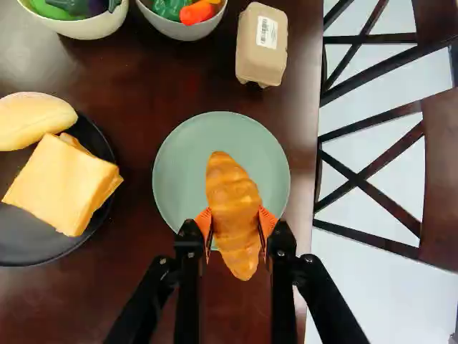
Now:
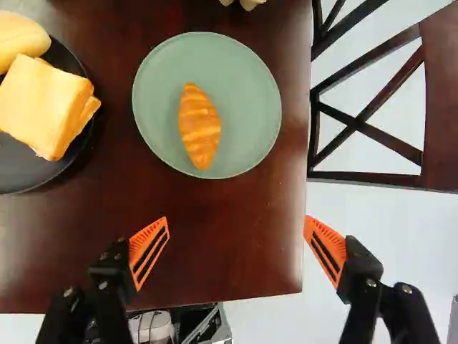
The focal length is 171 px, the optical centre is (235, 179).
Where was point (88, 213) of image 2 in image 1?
[99, 285]
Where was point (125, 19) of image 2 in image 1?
[151, 95]
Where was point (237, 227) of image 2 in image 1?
[244, 296]
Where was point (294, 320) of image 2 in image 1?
out of view
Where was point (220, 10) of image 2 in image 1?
[238, 87]
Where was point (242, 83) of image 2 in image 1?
[256, 156]
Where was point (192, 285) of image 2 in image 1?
out of view
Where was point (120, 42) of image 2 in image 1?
[145, 117]
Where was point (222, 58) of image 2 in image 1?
[238, 134]
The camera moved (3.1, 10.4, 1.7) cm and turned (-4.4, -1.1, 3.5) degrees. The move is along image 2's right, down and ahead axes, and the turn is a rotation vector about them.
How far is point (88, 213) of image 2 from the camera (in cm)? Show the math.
In image 1: (99, 285)
Lens distortion: small
With the camera's turn undone = (99, 285) rotated by (4.4, 1.1, -3.5) degrees = (116, 274)
Parallax in y = 274 - 213 = 61 px
Pixels from centre = 274 - 179 = 95 px
Depth = (focal length · move down - pixels from centre · move ahead) / parallax = (171 · 10.4 - 95 · 1.7) / 61 = (1778.4 - 161.5) / 61 = 1616.9 / 61 = 26.5 cm
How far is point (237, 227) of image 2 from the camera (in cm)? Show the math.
In image 1: (244, 296)
Lens distortion: small
With the camera's turn undone = (244, 296) rotated by (4.4, 1.1, -3.5) degrees = (253, 277)
Parallax in y = 277 - 227 = 50 px
Pixels from centre = 277 - 179 = 98 px
Depth = (focal length · move down - pixels from centre · move ahead) / parallax = (171 · 10.4 - 98 · 1.7) / 50 = (1778.4 - 166.6) / 50 = 1611.8 / 50 = 32.2 cm
